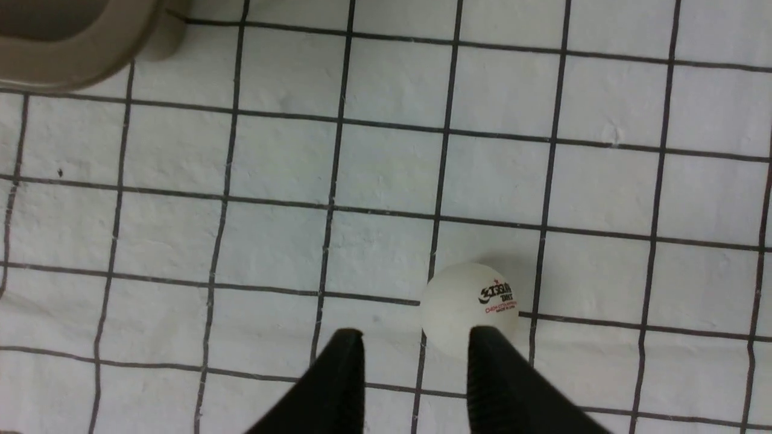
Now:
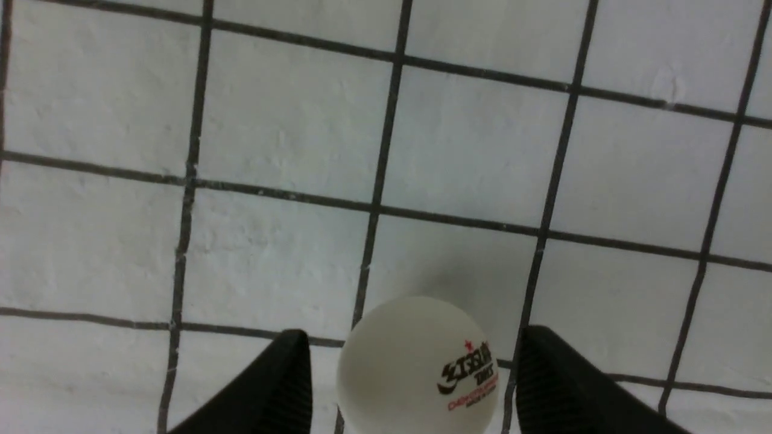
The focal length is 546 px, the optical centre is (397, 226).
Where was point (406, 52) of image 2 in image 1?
[450, 127]
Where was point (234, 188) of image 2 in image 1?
[355, 209]
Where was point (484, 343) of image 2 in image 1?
[506, 283]
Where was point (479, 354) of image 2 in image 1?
[503, 286]
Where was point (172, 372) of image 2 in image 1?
[319, 323]
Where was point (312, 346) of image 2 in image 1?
[401, 306]
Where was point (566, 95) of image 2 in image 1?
[548, 144]
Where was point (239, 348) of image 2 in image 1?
[357, 307]
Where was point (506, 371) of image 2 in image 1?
[527, 318]
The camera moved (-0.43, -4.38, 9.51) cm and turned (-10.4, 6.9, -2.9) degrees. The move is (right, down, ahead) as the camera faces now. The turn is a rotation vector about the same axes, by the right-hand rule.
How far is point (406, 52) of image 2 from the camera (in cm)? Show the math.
Match in image 1: (450, 127)
Lens distortion: small
With the camera's turn undone = (450, 127) rotated by (10.4, -6.9, 2.9) degrees = (393, 22)
Parallax in y = 22 - 52 = -30 px
Pixels from centre = 22 - 226 = -204 px
Depth = (focal length * move down - pixels from centre * move ahead) / parallax = (546 * (-4.38) - (-204) * 9.51) / (-30) = (-2391.48 - (-1940.04)) / (-30) = -451.44 / (-30) = 15.0 cm
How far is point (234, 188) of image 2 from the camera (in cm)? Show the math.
Match in image 1: (355, 209)
Lens distortion: small
With the camera's turn undone = (355, 209) rotated by (10.4, -6.9, 2.9) degrees = (290, 103)
Parallax in y = 103 - 188 = -85 px
Pixels from centre = 103 - 226 = -123 px
Depth = (focal length * move down - pixels from centre * move ahead) / parallax = (546 * (-4.38) - (-123) * 9.51) / (-85) = (-2391.48 - (-1169.73)) / (-85) = -1221.75 / (-85) = 14.4 cm
